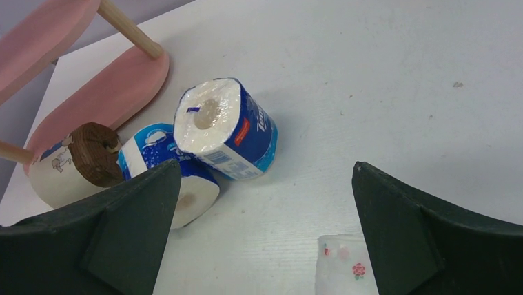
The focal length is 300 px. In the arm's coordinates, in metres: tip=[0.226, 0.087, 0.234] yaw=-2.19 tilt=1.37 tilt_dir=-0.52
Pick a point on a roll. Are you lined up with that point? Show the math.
Roll: at (225, 129)
Spot straight below the gripper: (351, 231)
Offset right in the image ≈ -0.111 m
Offset up in the image ≈ 0.105 m
Image right, in the arm's axes = (cos(yaw), sin(yaw)) = (cos(-2.19), sin(-2.19)) = (-0.580, -0.814)
Image up, in the arm's axes = (-sin(yaw), cos(yaw)) = (0.814, -0.580)
Move = offset right × image right + offset up × image up = -0.111 × (-0.580, -0.814) + 0.105 × (0.814, -0.580) = (0.150, 0.029) m
Goal = tip + move = (0.226, 0.087) + (0.150, 0.029) = (0.376, 0.116) m
Distance to move = √(0.150² + 0.029²) = 0.153 m
Lined up (within 0.02 m)? 0.153 ≥ 0.02, so no
